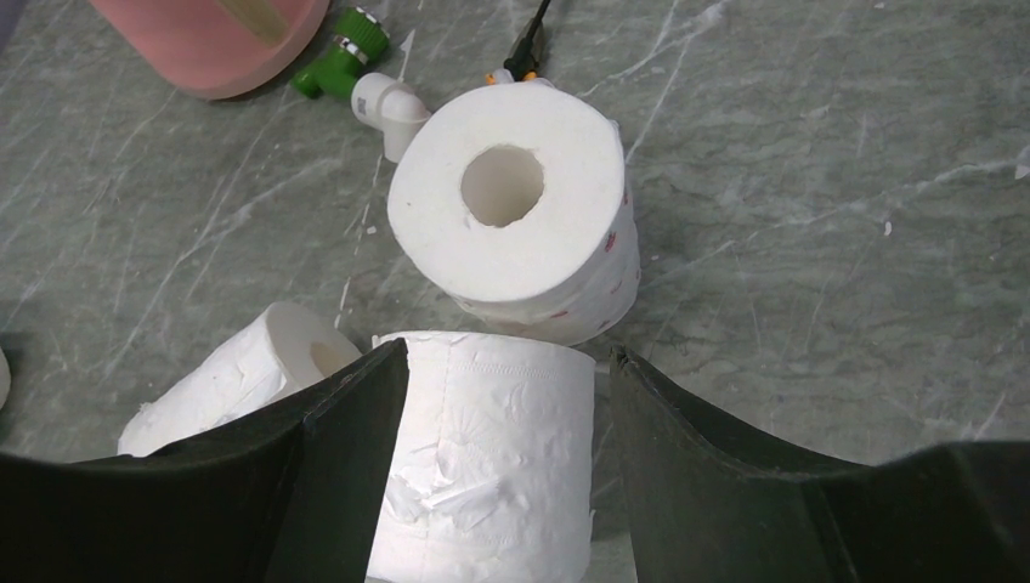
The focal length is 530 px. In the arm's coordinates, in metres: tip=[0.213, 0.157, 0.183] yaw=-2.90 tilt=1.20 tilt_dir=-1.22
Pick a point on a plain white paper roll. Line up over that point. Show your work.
Plain white paper roll: pixel (509, 205)
Going straight down, the gripper lands at: (572, 393)
Gap right in the image ≈ -0.028 m
Gap up in the image ≈ 0.092 m
Image right, in the arm's axes = (cos(yaw), sin(yaw)) = (cos(-2.90), sin(-2.90)) = (-0.971, -0.239)
Image up, in the arm's axes = (-sin(yaw), cos(yaw)) = (0.239, -0.971)
Move = gap right * image right + gap up * image up = -0.028 * (-0.971, -0.239) + 0.092 * (0.239, -0.971) = (0.049, -0.083) m
New position = tip + move = (0.213, 0.157) + (0.049, -0.083) = (0.262, 0.074) m
Length of the move = sqrt(0.049^2 + (-0.083)^2) = 0.096 m
Lined up before moving (within 0.02 m)? 0.096 >= 0.02, so no
